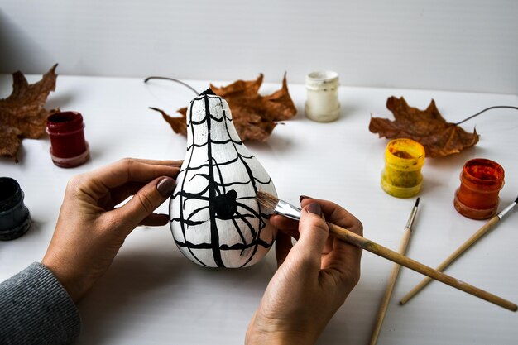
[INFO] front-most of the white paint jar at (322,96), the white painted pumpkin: the white painted pumpkin
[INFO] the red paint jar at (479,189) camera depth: 0.60 meters
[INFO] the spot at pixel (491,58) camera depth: 0.78 meters
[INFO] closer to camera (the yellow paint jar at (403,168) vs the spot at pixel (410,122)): the yellow paint jar at (403,168)
